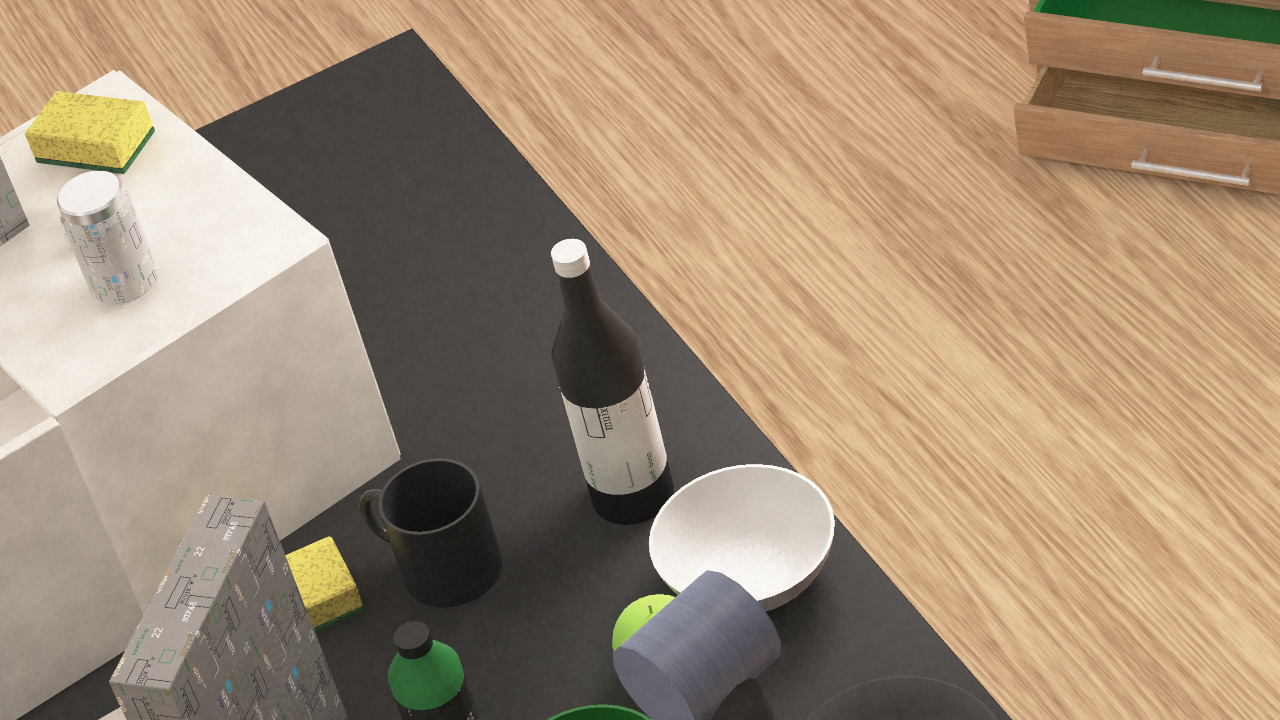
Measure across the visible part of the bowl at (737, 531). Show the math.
Physical size ≈ 15.4 cm
Endpoints: (657, 516), (829, 550)
Size in the image = √((829 − 657)² + (550 − 516)²) = 175 px
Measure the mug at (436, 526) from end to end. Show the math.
Physical size ≈ 13.1 cm
Endpoints: (402, 469), (479, 595)
Size in the image = √((479 − 402)² + (595 − 469)²) = 148 px
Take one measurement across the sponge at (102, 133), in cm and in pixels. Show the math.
Physical size ≈ 10.9 cm
Endpoints: (31, 124), (148, 139)
Size in the image = √((148 − 31)² + (139 − 124)²) = 118 px
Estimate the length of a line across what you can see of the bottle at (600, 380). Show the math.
Physical size ≈ 7.5 cm
Endpoints: (561, 391), (644, 370)
Size in the image = √((644 − 561)² + (391 − 370)²) = 86 px
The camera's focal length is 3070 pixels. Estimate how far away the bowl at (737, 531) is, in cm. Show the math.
Distance = focal length × physical size / size in the image = 3070 × 15.4 / 175 = 270.2 cm
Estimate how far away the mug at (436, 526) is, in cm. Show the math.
Distance = focal length × physical size / size in the image = 3070 × 13.1 / 148 = 271.7 cm
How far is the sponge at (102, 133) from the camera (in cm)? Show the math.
Distance = focal length × physical size / size in the image = 3070 × 10.9 / 118 = 283.6 cm
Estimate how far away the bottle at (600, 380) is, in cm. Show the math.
Distance = focal length × physical size / size in the image = 3070 × 7.5 / 86 = 267.7 cm
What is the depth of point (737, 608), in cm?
217.4
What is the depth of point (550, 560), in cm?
275.1
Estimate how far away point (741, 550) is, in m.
2.713
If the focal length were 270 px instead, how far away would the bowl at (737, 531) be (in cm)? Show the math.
Distance = focal length × physical size / size in the image = 270 × 15.4 / 175 = 23.8 cm
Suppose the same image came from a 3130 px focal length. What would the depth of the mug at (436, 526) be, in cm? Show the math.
Distance = focal length × physical size / size in the image = 3130 × 13.1 / 148 = 277.0 cm
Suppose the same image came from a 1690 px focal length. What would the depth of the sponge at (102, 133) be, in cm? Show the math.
Distance = focal length × physical size / size in the image = 1690 × 10.9 / 118 = 156.1 cm
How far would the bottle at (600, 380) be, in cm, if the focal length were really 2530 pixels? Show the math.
Distance = focal length × physical size / size in the image = 2530 × 7.5 / 86 = 220.6 cm
